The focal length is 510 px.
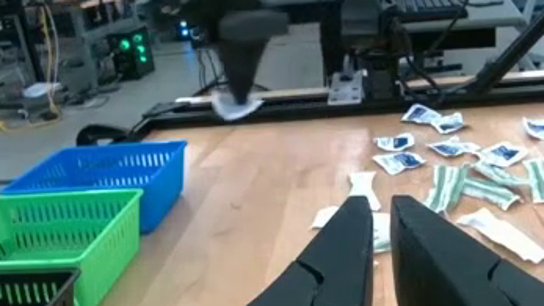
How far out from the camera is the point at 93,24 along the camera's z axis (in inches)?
156.78

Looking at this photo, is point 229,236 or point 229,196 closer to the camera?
point 229,236

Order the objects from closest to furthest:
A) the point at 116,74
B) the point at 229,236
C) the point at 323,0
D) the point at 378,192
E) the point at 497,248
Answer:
the point at 497,248
the point at 229,236
the point at 378,192
the point at 323,0
the point at 116,74

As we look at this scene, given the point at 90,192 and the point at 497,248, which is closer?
the point at 497,248

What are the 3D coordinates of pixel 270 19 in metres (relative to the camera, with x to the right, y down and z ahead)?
(0.000, -0.114, 0.431)

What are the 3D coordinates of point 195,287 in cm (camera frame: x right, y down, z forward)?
(-5.9, 10.6, 41.8)

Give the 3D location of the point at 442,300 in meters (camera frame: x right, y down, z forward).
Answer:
(0.024, 0.020, 0.069)

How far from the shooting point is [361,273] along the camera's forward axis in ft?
0.231

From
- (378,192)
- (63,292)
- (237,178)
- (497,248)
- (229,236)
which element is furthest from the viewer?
(237,178)

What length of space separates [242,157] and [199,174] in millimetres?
61

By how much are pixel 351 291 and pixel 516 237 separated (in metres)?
0.388

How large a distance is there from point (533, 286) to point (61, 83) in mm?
4002

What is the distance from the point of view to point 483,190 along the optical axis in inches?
18.90

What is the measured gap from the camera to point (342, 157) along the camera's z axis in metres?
0.613

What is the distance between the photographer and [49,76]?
12.310ft

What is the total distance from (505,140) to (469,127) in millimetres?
62

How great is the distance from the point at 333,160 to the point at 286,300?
1.814 feet

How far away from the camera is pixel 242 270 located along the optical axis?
0.428 m

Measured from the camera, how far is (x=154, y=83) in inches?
158.46

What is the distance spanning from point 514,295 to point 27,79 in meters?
4.372

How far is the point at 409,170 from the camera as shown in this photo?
0.556 m

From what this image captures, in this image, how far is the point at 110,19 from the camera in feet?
13.337

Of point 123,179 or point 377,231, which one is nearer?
point 377,231
